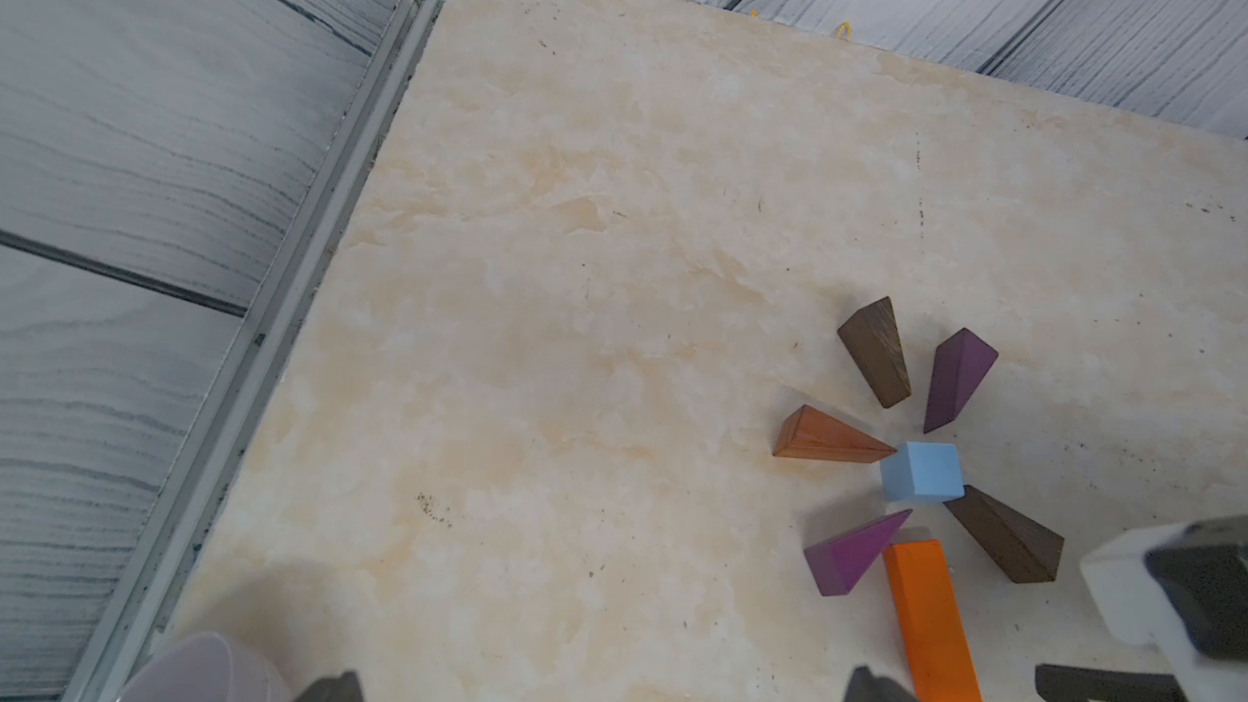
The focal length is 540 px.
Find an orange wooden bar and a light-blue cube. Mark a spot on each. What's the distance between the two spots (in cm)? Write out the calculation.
Orange wooden bar: pixel (941, 663), depth ≈ 29.3 cm
Light-blue cube: pixel (919, 472), depth ≈ 31.0 cm
Difference across the image ≈ 9.5 cm
Depth difference = 31.0 - 29.3 = 1.7 cm
Straight-line distance = sqrt(difference across the image^2 + depth difference^2) = sqrt(9.5^2 + 1.7^2) = 9.7 cm
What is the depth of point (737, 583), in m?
0.311
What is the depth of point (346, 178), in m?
0.392
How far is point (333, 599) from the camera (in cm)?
29.5
